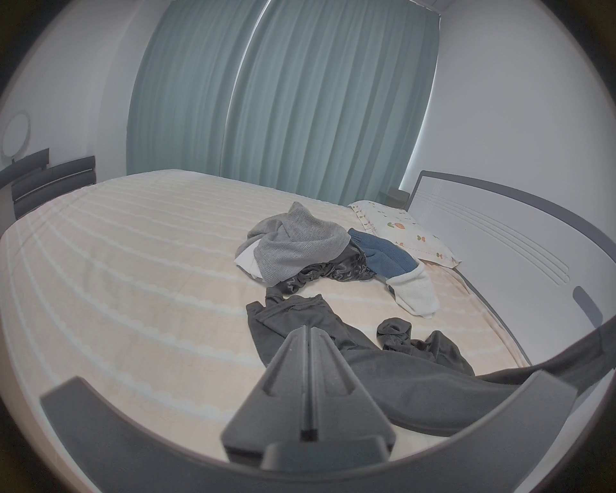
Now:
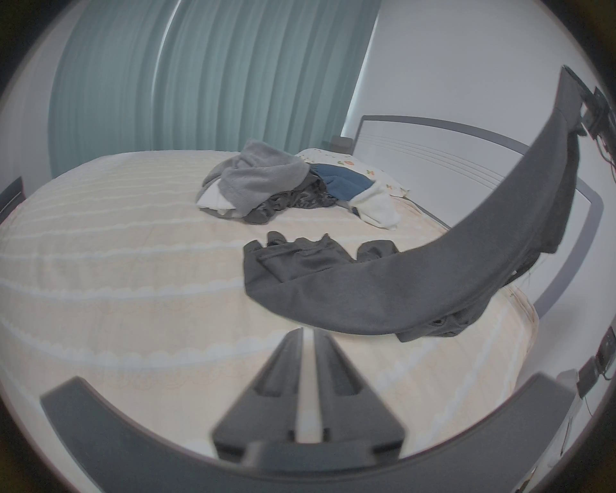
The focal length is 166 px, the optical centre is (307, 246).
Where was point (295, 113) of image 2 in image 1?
[355, 162]
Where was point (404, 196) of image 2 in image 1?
[455, 268]
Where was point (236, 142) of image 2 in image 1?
[296, 182]
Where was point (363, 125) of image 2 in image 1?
[421, 181]
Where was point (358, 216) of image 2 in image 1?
[393, 296]
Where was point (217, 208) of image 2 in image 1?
[249, 272]
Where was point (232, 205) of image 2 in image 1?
[261, 276]
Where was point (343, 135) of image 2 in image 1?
[400, 188]
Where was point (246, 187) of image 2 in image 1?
[277, 262]
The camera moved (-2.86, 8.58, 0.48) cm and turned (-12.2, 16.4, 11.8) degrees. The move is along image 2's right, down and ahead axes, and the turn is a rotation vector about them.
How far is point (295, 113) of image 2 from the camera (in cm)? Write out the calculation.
Match in image 1: (355, 162)
Lens distortion: too large to triangulate
Estimated depth: about 120.1 cm
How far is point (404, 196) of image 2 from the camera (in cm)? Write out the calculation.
Match in image 1: (455, 268)
Lens distortion: too large to triangulate
Estimated depth: about 76.8 cm
